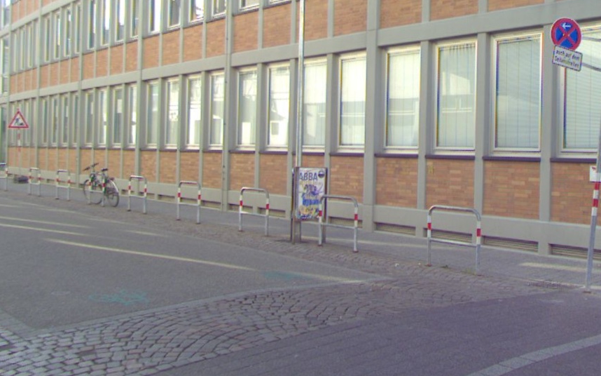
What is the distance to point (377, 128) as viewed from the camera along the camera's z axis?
514 inches

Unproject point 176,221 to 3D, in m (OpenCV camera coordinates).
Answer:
(-2.50, 0.64, 14.48)

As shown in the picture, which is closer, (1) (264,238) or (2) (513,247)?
(2) (513,247)

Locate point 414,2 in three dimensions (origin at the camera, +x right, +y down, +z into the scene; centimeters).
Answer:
(207, -322, 1228)

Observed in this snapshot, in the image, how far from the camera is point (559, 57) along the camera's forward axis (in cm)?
782

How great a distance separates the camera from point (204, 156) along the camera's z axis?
18.1 meters

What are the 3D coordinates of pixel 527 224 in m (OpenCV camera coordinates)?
(3.51, 0.54, 10.54)

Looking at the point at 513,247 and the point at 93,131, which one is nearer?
the point at 513,247

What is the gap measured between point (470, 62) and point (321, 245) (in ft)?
12.7

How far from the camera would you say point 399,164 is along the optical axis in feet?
41.3

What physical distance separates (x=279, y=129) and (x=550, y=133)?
699 centimetres

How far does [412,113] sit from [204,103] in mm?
7235

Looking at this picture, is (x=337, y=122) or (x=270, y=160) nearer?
(x=337, y=122)

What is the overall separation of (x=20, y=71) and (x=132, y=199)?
1498cm

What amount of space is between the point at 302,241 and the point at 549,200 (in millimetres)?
4049

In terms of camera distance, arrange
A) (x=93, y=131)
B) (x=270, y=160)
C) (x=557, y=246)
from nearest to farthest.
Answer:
(x=557, y=246)
(x=270, y=160)
(x=93, y=131)

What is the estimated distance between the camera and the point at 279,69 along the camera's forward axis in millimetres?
15724

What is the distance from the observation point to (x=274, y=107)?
15.9 meters

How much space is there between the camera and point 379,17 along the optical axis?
12.9m

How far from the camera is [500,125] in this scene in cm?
1107

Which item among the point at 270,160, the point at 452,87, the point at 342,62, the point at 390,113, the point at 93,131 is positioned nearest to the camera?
the point at 452,87

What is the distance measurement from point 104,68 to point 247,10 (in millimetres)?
8685

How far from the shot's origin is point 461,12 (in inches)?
450
